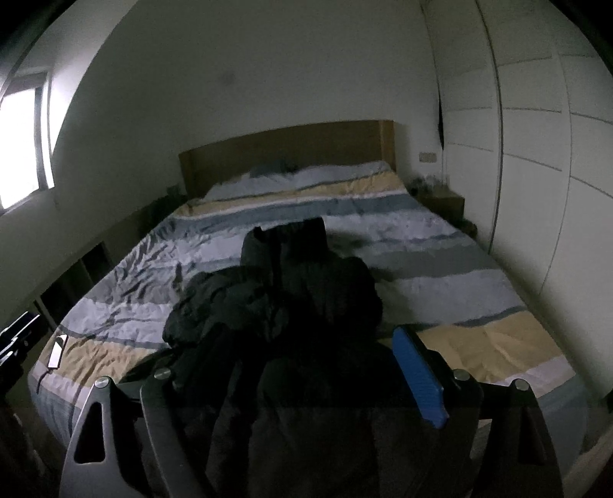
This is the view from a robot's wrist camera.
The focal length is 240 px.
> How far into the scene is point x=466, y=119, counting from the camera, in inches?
49.7 inches
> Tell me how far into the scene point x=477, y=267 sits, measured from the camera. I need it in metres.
0.629 metres
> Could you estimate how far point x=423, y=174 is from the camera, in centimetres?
188.4 centimetres
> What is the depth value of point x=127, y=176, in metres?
1.613 metres
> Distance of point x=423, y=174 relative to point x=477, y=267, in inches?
61.6 inches
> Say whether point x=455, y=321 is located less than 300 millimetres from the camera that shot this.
no
